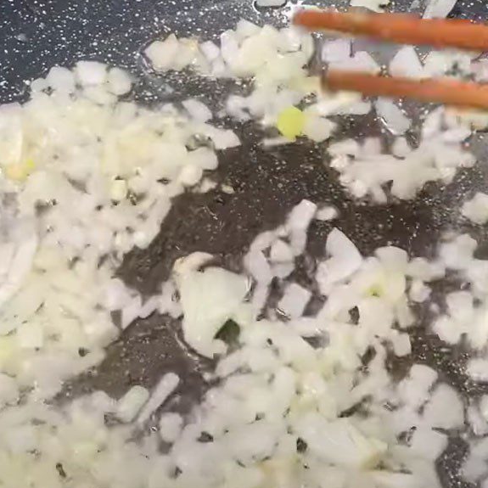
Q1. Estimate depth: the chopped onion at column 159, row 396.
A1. The depth is 37.5 centimeters.

